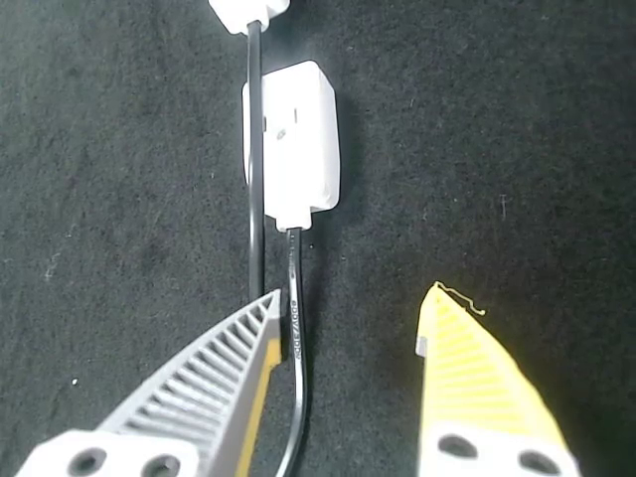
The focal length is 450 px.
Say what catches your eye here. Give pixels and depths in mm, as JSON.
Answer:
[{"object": "white outlet socket", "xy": [290, 140], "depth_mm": 150}]

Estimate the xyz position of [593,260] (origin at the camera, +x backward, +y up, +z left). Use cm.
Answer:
(-12.9, -0.8, -8.2)

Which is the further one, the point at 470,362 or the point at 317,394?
the point at 317,394

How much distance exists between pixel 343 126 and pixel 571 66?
7.5cm

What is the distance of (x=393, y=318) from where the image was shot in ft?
0.481

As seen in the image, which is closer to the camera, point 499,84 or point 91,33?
point 499,84

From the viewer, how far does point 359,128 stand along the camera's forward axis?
16.4 cm

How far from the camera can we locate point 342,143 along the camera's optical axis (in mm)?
165

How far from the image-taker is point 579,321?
128 millimetres

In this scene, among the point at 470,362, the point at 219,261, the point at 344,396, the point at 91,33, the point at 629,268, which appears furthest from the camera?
the point at 91,33

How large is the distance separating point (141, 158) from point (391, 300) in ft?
0.415

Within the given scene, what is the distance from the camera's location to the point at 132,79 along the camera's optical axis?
213mm

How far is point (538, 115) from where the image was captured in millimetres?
143

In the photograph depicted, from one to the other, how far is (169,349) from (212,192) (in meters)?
0.064

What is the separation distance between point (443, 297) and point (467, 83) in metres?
0.074

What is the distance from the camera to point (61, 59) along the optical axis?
236 mm

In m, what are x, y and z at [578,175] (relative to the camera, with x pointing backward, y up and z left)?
(-0.135, 0.017, -0.081)

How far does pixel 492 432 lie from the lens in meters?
0.080
